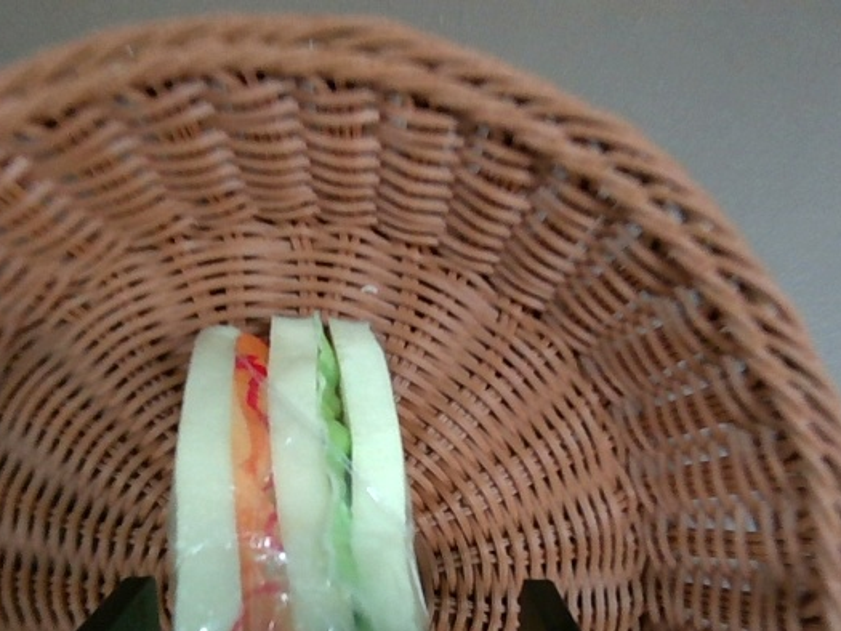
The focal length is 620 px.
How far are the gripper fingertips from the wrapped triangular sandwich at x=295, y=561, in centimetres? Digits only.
4.5

